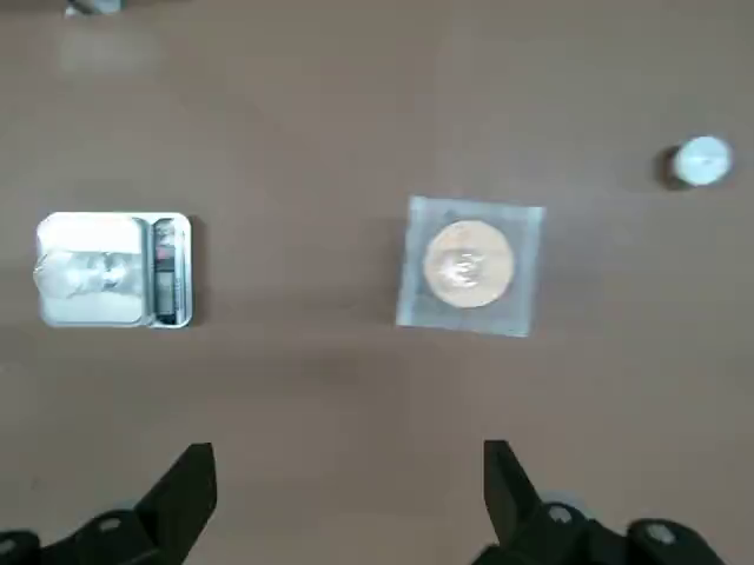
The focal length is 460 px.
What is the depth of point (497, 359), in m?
0.562
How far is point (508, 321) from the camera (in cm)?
44.2
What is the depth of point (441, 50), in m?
0.542
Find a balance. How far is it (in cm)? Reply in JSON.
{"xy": [166, 270], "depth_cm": 58.3}
